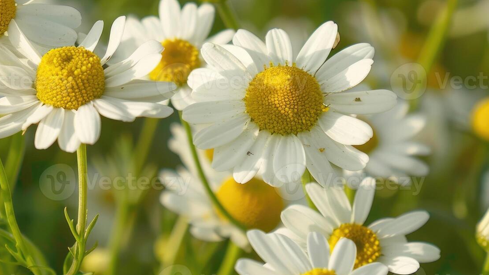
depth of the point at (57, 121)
10.0cm

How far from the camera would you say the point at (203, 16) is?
11.8cm

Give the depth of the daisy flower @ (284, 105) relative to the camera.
10.3cm

